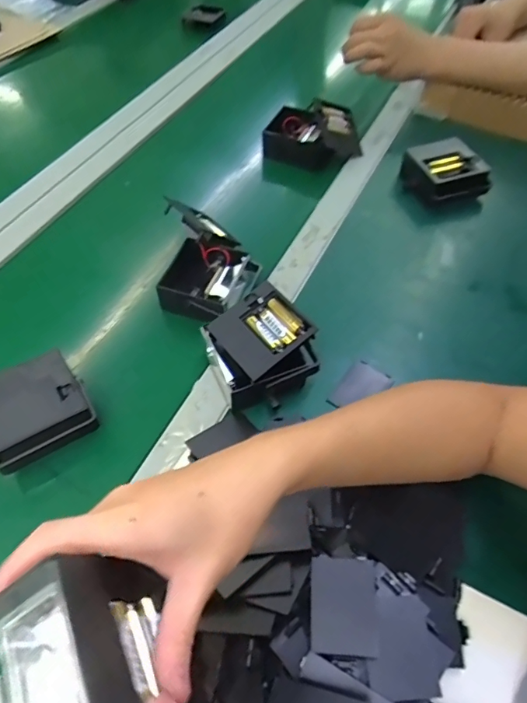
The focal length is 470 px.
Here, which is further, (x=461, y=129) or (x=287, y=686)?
(x=461, y=129)

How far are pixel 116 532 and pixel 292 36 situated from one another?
1.204 meters

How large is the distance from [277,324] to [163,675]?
0.991 ft

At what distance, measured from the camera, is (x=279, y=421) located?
0.449 metres

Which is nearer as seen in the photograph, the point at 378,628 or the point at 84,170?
the point at 378,628

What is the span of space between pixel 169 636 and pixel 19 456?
0.254m

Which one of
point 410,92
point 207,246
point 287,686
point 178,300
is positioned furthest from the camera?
point 410,92

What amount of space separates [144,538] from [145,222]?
1.601 feet

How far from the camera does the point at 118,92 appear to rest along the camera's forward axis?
1.303 m

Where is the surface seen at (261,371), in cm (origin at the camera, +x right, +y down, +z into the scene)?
(-0.2, 1.8, 44.0)

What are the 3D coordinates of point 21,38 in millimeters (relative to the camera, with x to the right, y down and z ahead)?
(-491, -634, 962)

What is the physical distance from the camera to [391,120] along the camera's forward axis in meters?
0.811

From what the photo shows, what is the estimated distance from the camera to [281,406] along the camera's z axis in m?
0.463

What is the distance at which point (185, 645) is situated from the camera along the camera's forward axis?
232 mm

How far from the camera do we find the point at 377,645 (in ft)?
1.063

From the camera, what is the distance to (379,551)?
371mm

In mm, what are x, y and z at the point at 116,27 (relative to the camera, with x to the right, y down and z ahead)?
(-376, -832, 1219)

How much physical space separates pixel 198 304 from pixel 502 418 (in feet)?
1.013

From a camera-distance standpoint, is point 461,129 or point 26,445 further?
point 461,129

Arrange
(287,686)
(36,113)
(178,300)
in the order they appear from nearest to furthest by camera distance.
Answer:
1. (287,686)
2. (178,300)
3. (36,113)

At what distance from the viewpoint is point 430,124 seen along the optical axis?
0.829 meters

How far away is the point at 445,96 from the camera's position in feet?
2.609

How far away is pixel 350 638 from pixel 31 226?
67.3cm
